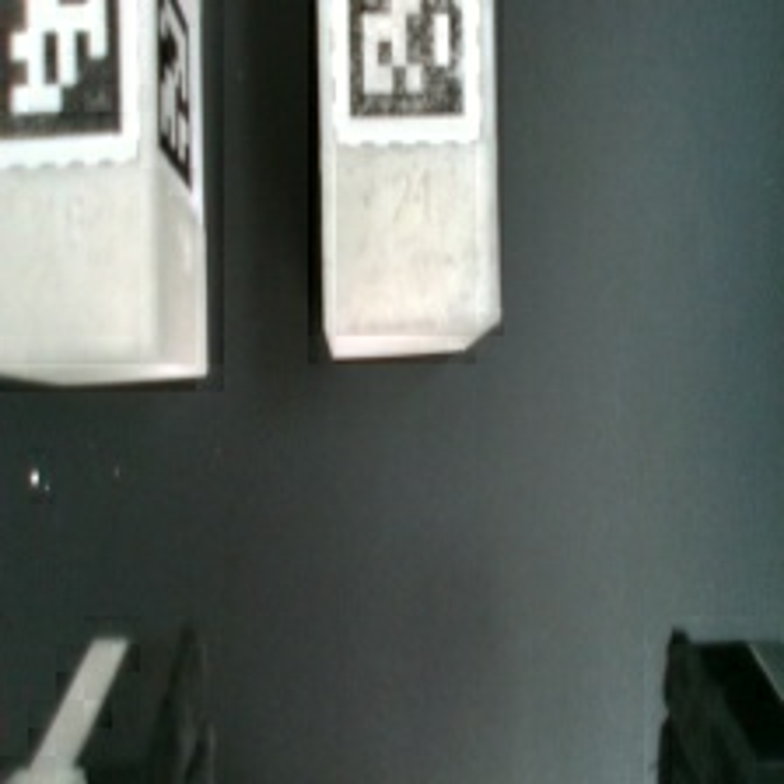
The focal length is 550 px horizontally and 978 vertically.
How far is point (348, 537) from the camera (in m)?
0.123
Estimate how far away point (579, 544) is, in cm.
12.8
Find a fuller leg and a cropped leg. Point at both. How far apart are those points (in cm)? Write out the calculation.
Fuller leg: at (414, 176), depth ≈ 9.4 cm
Cropped leg: at (99, 211), depth ≈ 9.0 cm
Difference in the image plane ≈ 5.1 cm
Depth difference = 9.4 - 9.0 = 0.4 cm
Straight-line distance = sqrt(difference in the image plane^2 + depth difference^2) = sqrt(5.1^2 + 0.4^2) = 5.1 cm
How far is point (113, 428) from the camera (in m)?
0.118
